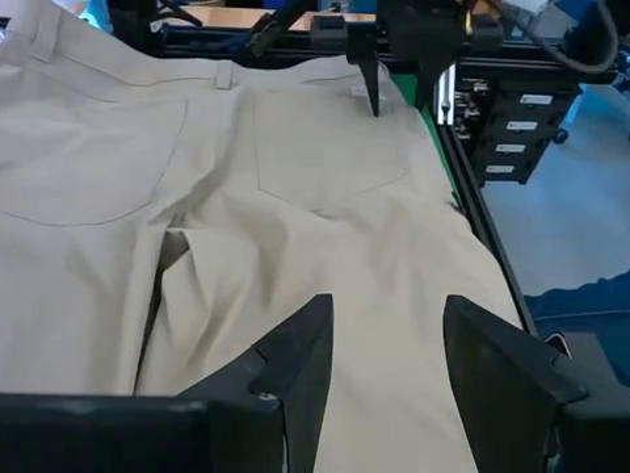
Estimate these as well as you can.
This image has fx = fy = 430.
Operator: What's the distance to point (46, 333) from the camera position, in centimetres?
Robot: 30.7
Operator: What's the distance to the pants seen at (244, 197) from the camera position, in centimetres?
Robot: 39.1
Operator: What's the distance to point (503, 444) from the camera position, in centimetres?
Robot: 7.1
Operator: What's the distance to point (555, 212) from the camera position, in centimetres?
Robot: 156.5
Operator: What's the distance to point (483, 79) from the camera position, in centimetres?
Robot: 57.0
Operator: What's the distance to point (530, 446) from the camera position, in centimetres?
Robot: 6.2
